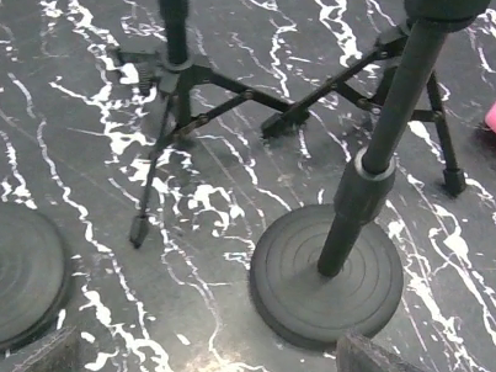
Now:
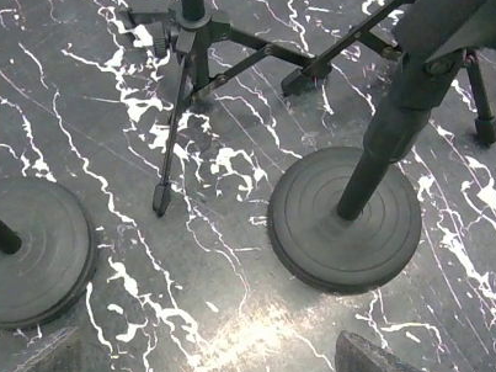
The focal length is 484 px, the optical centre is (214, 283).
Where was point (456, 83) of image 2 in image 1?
[426, 135]
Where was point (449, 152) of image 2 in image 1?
[419, 199]
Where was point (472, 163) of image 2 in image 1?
[439, 211]
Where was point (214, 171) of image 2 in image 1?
[192, 206]
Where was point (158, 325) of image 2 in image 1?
[128, 356]
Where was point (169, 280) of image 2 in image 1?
[142, 311]
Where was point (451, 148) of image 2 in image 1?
[420, 196]
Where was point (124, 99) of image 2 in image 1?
[109, 132]
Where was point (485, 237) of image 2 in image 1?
[451, 282]
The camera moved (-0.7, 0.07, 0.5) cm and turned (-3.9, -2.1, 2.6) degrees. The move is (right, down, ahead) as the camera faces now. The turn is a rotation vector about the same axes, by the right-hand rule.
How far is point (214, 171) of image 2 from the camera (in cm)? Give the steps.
In image 1: (192, 206)
Lens distortion: small
Corrected for the turn = (192, 206) rotated by (3.9, 2.1, -2.6) degrees = (205, 173)
Parallax in x = 205 - 214 = -9 px, too small to triangulate
Estimated depth ≈ 37.1 cm
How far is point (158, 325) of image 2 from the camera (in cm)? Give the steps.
In image 1: (128, 356)
Lens distortion: small
Corrected for the turn = (128, 356) rotated by (3.9, 2.1, -2.6) degrees = (149, 326)
Parallax in x = 149 - 158 = -9 px, too small to triangulate
Estimated depth ≈ 34.3 cm
